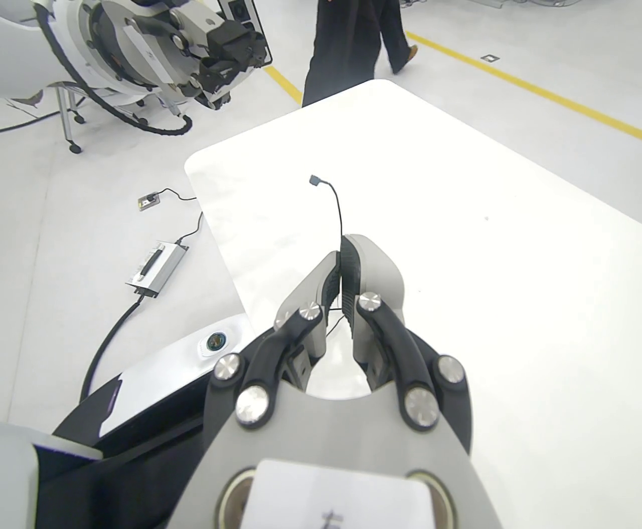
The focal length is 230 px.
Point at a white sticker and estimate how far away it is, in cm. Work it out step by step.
Position in the image: (288, 495)
Edges: (250, 494), (429, 494)
Apparent size = 429 - 250 = 179 px
Physical size: about 3.6 cm
Depth = focal length * physical size / apparent size = 230 * 3.6 / 179 = 4.6 cm
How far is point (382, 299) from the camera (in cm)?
9.1
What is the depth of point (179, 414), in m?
0.571
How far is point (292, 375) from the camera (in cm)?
7.4
